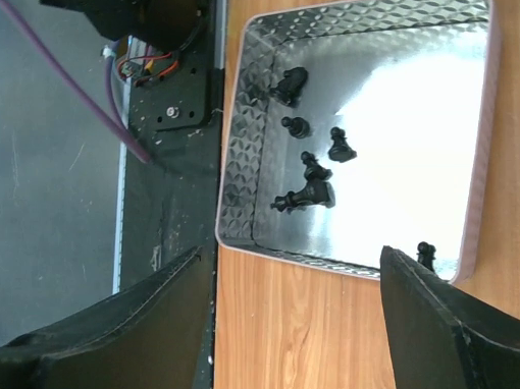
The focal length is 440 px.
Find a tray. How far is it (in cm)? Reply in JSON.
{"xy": [396, 53], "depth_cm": 30.9}
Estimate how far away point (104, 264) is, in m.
0.45
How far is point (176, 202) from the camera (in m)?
0.41
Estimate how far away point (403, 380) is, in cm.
11.3
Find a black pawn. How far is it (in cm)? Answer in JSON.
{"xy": [342, 153], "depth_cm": 31.6}
